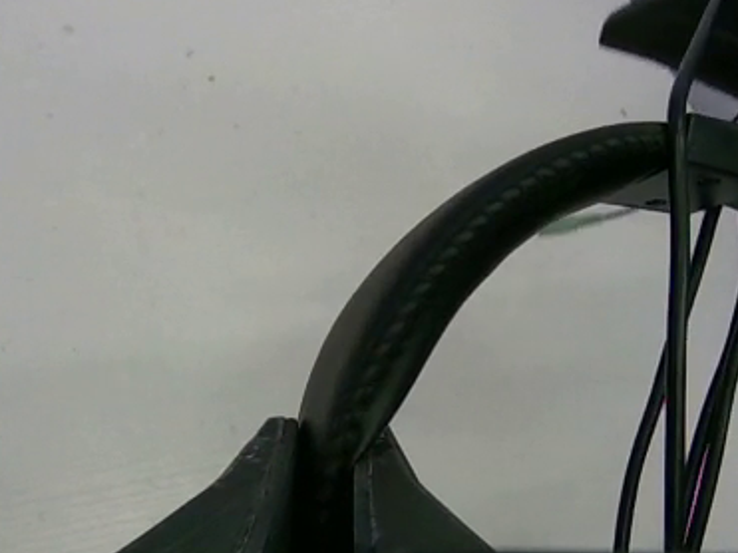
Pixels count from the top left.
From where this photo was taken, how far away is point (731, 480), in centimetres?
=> 62.2 cm
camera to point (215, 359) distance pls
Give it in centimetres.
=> 50.0 cm
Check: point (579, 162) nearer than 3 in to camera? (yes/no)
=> no
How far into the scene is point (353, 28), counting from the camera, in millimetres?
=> 712 mm
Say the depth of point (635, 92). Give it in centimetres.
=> 83.9 cm
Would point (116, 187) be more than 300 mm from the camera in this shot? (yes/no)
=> yes
